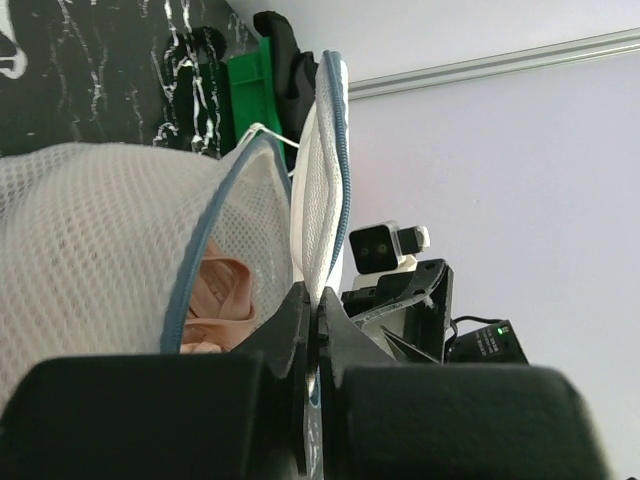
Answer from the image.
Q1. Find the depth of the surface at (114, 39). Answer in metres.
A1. 0.284 metres.

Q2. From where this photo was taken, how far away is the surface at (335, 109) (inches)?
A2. 5.1 inches.

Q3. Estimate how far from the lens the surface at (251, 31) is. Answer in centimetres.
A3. 57.2 centimetres.

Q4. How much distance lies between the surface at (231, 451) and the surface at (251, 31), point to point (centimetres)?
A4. 64.1 centimetres.

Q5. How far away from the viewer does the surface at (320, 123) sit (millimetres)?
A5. 131 millimetres.

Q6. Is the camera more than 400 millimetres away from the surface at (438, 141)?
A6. Yes.

